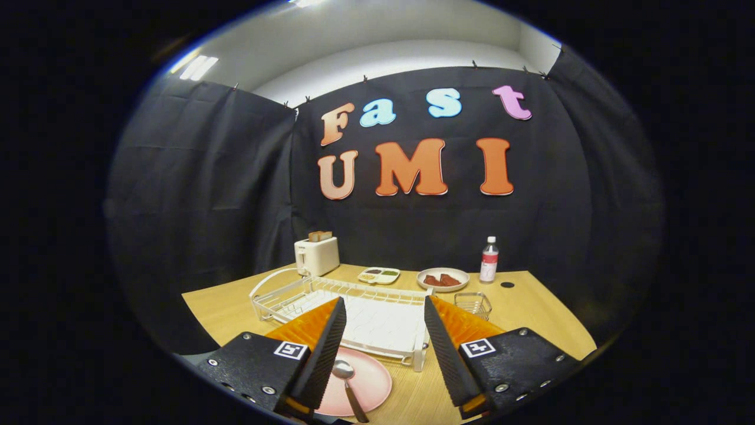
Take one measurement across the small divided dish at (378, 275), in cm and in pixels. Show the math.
True size ≈ 15.2 cm
Opposite edges: (359, 274), (399, 277)
Size in the image = √((399 - 359)² + (277 - 274)²) = 40 px
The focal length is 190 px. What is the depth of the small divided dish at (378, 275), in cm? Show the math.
Distance = focal length · true size / size in the image = 190 · 15.2 / 40 = 72.2 cm
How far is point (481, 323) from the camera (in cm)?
8.9
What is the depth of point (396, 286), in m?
0.618
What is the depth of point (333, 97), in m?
1.054
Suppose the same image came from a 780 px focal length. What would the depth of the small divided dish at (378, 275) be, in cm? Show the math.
Distance = focal length · true size / size in the image = 780 · 15.2 / 40 = 296.4 cm
